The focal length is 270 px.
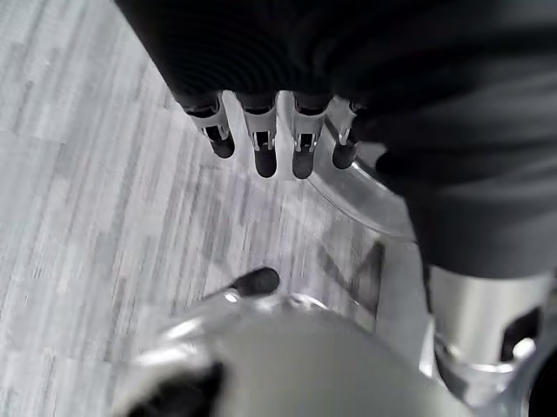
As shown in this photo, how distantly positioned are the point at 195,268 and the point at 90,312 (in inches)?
8.78

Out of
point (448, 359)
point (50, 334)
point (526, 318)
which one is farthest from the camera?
point (50, 334)

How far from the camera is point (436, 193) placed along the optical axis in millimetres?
64

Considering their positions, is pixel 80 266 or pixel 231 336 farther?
pixel 80 266

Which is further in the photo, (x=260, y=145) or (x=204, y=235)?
(x=204, y=235)

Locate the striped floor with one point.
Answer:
(77, 192)

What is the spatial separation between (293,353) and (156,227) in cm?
52.3

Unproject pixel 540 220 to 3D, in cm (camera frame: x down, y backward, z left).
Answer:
(-0.1, -5.7, -5.3)

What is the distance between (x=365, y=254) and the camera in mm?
640

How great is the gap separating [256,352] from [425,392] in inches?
3.63

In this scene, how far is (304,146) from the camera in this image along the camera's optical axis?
0.512 ft

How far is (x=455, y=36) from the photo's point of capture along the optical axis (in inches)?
1.71

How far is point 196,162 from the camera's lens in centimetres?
63.0

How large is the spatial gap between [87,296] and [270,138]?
0.607 meters

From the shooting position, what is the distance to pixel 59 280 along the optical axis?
0.561 metres

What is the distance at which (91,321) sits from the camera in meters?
0.560

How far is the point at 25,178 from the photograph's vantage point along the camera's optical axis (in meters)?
0.580

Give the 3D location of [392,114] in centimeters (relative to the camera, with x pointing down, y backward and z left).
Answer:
(-2.5, -6.2, -2.4)
